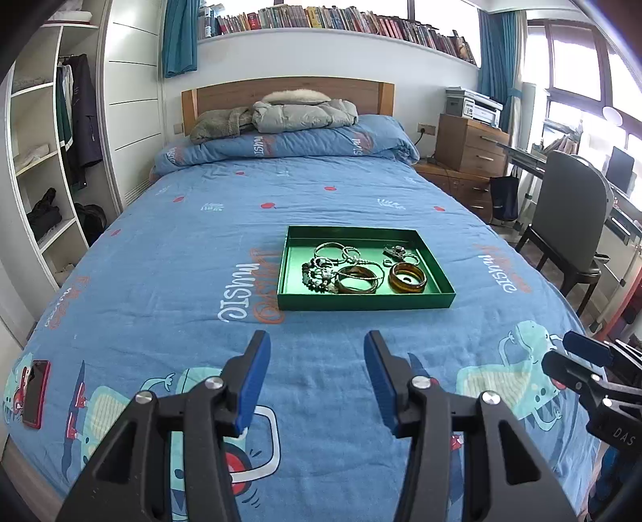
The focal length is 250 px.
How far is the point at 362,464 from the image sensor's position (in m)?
0.209

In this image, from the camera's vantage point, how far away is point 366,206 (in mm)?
719

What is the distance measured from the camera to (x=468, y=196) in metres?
1.618

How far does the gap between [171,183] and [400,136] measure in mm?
1286

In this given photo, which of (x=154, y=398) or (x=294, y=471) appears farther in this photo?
(x=294, y=471)

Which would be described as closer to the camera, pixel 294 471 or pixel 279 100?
pixel 294 471

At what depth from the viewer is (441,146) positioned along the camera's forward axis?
5.456ft

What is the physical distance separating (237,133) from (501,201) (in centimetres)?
182.9

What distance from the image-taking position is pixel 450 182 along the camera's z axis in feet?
5.023

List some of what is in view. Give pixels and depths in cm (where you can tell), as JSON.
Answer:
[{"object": "wardrobe", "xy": [48, 153]}, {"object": "red phone", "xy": [36, 394]}, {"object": "chair", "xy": [570, 225]}, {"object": "brown bangle", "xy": [357, 280]}, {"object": "green tray", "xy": [363, 301], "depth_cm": 37.4}, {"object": "amber bangle", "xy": [407, 278]}]

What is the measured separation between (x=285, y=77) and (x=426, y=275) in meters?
1.667

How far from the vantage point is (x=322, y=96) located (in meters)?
1.267

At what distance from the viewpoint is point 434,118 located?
5.231 feet

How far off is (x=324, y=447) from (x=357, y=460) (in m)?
0.041

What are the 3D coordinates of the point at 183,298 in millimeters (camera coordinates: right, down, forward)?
(-241, 50, 396)

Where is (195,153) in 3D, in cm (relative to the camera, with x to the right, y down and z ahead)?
(-67.9, -65.1, 113.6)

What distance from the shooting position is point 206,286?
0.423m

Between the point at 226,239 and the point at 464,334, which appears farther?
the point at 226,239
